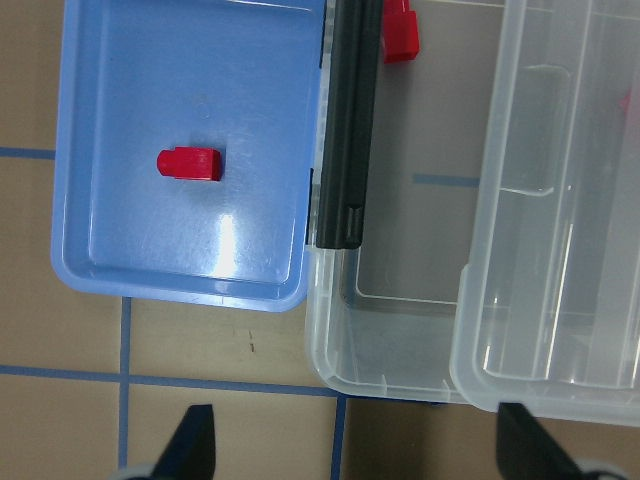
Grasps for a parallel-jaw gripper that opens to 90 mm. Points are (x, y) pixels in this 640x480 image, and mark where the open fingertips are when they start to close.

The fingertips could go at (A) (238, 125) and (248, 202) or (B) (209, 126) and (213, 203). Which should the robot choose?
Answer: B

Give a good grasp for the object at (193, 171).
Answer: [[192, 139], [192, 190]]

